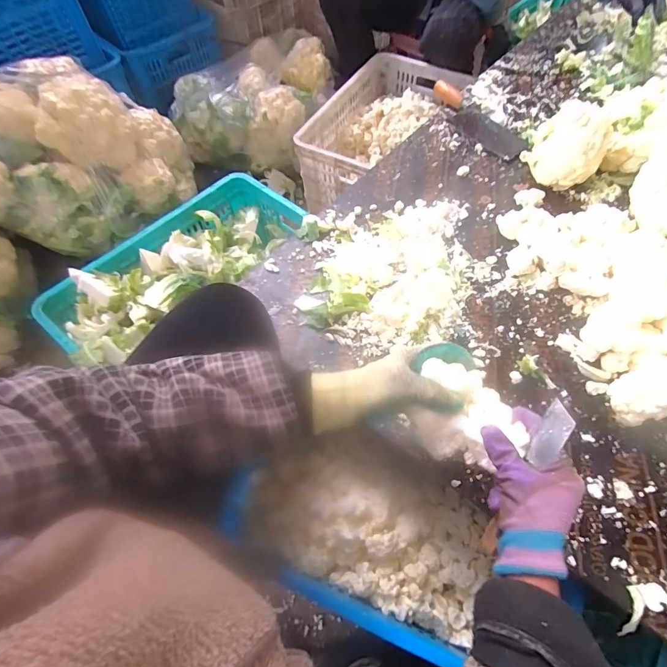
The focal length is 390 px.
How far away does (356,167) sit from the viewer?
1.022 m

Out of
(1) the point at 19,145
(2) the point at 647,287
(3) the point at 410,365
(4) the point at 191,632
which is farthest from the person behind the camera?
(1) the point at 19,145

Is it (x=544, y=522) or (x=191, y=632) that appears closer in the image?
(x=191, y=632)

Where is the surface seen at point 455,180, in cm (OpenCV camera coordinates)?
(25.1, -30.4, 78.9)

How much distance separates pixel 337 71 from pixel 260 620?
5.789 feet

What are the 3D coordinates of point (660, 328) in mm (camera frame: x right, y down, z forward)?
(481, -6, 530)

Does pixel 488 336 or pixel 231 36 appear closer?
pixel 488 336

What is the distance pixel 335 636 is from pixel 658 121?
108.5 cm

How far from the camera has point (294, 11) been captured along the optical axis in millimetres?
1770

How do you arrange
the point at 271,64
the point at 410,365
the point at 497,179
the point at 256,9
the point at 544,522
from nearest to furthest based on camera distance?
1. the point at 544,522
2. the point at 410,365
3. the point at 497,179
4. the point at 271,64
5. the point at 256,9

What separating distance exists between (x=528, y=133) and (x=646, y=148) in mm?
248

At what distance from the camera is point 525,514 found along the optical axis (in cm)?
30.9

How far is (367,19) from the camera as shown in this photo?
51.92 inches

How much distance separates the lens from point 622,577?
400mm

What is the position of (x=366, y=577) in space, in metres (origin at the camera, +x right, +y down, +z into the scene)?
(0.050, 0.348, 0.522)

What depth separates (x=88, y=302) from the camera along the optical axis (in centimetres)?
82.5

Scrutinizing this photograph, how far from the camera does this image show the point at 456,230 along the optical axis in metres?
0.712

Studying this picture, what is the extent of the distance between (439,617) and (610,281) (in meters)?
0.581

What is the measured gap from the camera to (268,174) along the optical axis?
55.02 inches

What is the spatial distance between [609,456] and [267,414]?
454 millimetres

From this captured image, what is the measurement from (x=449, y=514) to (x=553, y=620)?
363 millimetres

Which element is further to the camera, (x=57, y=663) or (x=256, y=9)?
(x=256, y=9)

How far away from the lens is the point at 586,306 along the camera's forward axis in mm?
602
